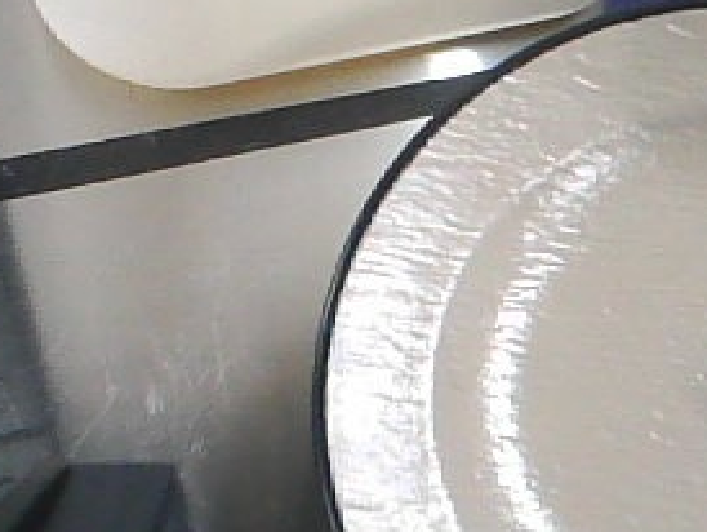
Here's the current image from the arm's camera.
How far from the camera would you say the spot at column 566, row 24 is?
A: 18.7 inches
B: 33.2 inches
A
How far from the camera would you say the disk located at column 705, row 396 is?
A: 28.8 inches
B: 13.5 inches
B
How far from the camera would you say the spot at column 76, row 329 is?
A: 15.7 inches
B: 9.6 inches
A
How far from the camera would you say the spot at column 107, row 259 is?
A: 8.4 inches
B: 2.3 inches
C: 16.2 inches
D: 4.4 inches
C
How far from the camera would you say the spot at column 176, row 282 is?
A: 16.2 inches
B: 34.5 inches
A
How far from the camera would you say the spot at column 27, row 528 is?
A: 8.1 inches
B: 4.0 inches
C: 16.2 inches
B
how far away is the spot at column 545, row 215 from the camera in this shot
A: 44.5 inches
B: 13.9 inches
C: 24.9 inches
B
